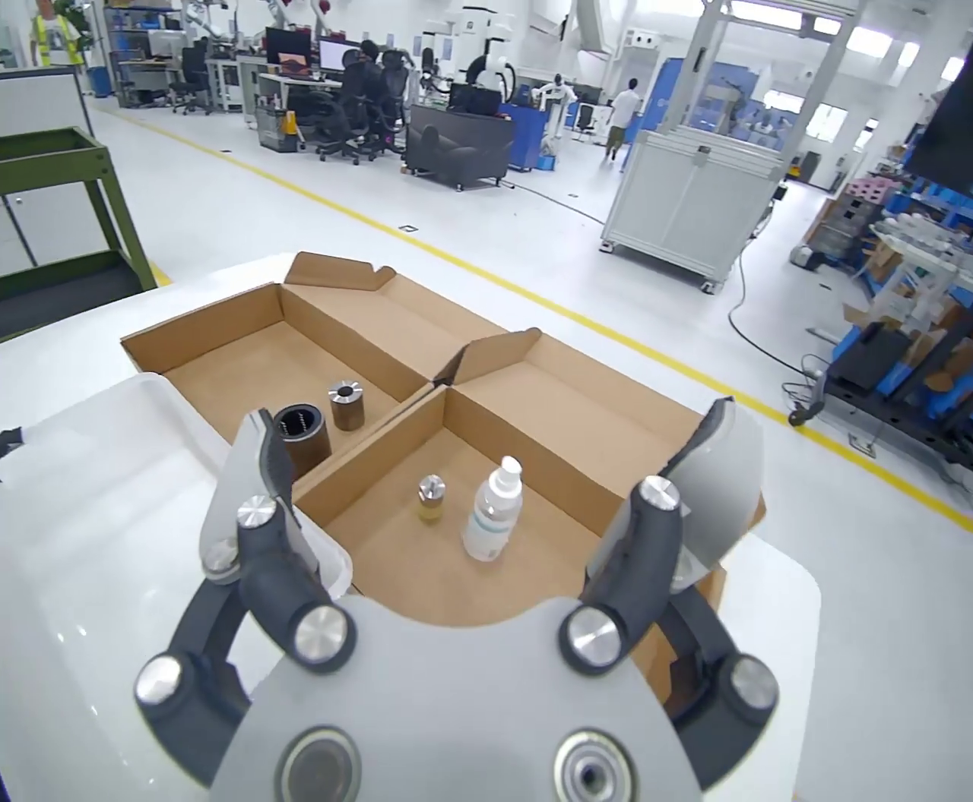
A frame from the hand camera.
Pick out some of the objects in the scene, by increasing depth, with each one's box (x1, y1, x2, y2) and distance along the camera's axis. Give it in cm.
small metal cylinder: [418, 475, 445, 521]; 34.8 cm
small metal cylinder: [274, 404, 332, 480]; 38.0 cm
brown cardboard box: [294, 387, 672, 699]; 38.2 cm
small metal cylinder: [328, 380, 365, 431]; 41.5 cm
brown cardboard box: [122, 253, 504, 453]; 53.1 cm
white machine cabinet: [601, 0, 860, 293]; 206.8 cm
black office chair: [314, 60, 375, 165]; 333.5 cm
computer monitor: [319, 39, 360, 72]; 341.2 cm
computer monitor: [265, 27, 312, 65]; 342.7 cm
black office chair: [369, 50, 409, 155]; 347.0 cm
computer monitor: [148, 30, 186, 58]; 377.7 cm
black office chair: [170, 46, 213, 115]; 414.5 cm
black office chair: [573, 103, 594, 141]; 490.4 cm

